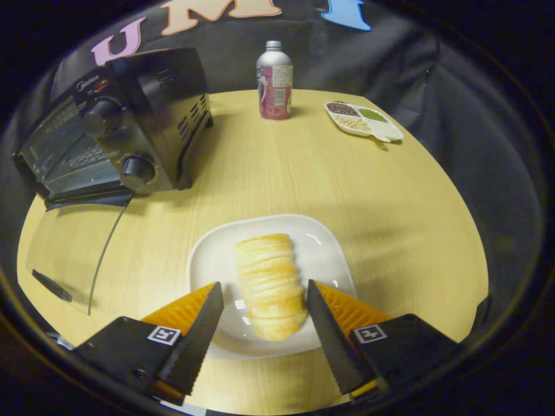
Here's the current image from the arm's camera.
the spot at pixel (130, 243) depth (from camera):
16.5 cm
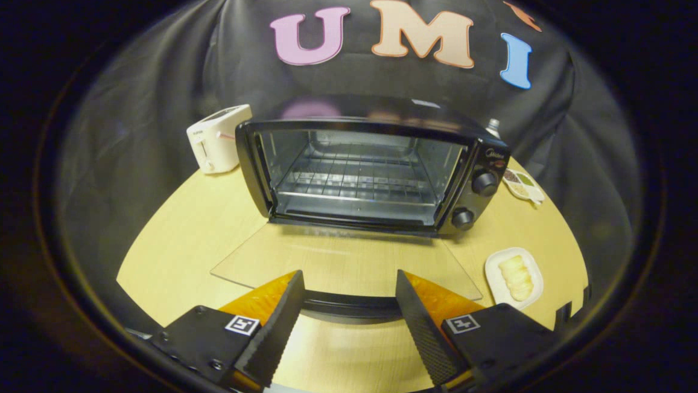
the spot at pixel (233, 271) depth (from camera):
23.7 cm
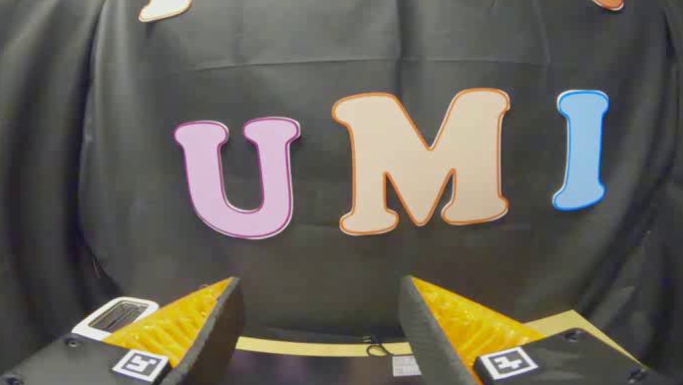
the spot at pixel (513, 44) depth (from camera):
57.4 cm
